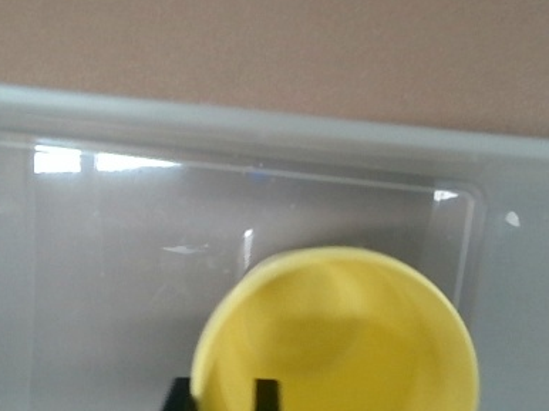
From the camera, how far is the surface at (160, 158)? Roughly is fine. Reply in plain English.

That's 9 inches.

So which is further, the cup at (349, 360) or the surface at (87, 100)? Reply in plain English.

Probably the cup at (349, 360).

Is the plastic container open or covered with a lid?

Open

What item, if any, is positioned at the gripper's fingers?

A yellow cup

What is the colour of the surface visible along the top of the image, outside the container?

The surface is brown.

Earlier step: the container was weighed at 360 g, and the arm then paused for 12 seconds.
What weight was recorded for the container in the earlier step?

360 g

